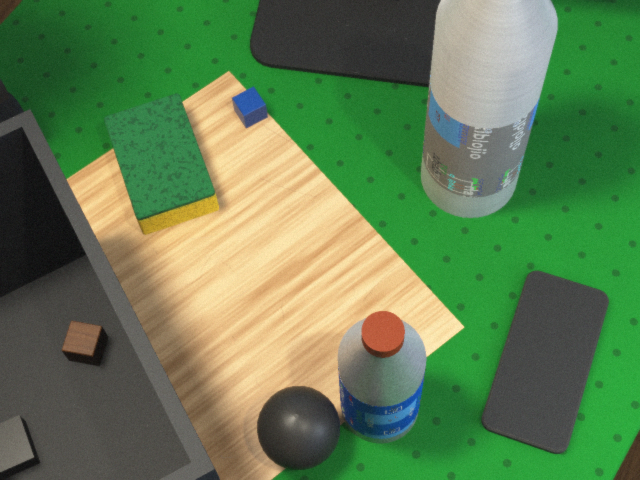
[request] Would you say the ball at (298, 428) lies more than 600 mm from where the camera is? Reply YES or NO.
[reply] YES
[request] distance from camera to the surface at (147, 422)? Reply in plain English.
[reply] From the look of it, the surface at (147, 422) is 907 mm from the camera.
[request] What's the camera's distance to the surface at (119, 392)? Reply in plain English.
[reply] The range from the camera to the surface at (119, 392) is 919 mm.
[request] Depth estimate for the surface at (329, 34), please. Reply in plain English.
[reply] From where the picture was taken, the surface at (329, 34) is about 1061 mm away.
